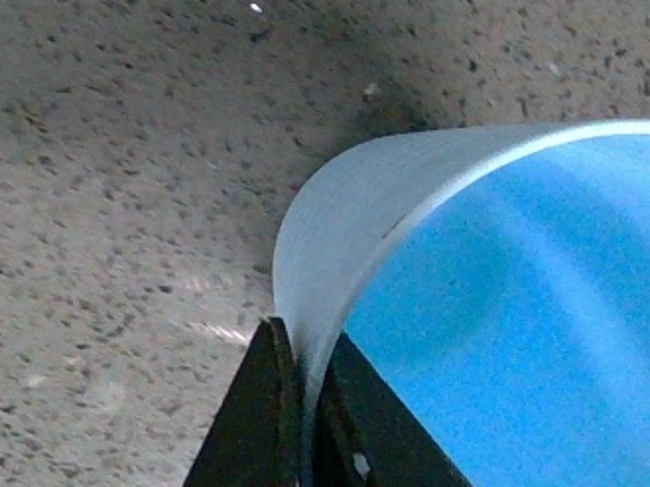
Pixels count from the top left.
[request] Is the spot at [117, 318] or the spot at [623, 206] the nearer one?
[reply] the spot at [623, 206]
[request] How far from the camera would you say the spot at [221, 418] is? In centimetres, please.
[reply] approx. 8.0 cm
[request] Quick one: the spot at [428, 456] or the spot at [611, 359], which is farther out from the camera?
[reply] the spot at [611, 359]
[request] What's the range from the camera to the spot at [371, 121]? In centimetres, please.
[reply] approx. 18.4 cm
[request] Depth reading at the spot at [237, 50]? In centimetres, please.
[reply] approx. 17.1 cm
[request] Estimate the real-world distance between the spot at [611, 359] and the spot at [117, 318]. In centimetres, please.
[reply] approx. 9.7 cm
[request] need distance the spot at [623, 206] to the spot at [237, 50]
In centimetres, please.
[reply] approx. 8.4 cm
